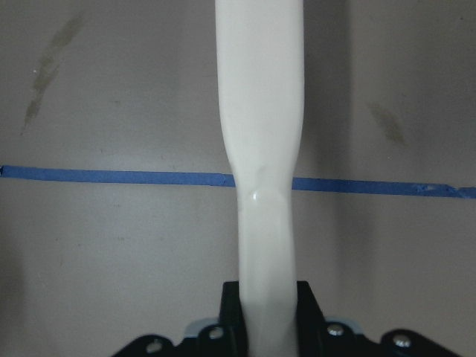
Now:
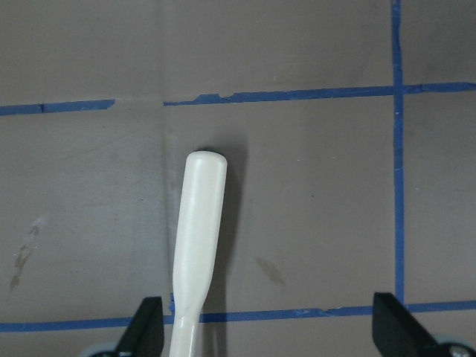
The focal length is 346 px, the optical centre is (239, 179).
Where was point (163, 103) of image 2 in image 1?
out of view
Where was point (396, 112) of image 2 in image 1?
out of view
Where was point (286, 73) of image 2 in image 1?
out of view
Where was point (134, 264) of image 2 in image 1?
[198, 98]
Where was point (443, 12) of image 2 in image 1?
out of view
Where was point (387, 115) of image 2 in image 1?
out of view
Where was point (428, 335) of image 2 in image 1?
on the gripper
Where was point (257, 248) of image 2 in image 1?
[374, 89]
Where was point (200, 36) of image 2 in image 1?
out of view
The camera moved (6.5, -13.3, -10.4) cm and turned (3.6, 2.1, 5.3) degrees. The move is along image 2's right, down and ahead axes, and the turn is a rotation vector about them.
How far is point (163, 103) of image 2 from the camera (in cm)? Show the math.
Same point in image 1: out of view, so can't triangulate
Estimated depth ≈ 36.2 cm
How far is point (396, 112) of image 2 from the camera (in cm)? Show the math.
Same point in image 1: out of view, so can't triangulate
Estimated depth ≈ 36.1 cm
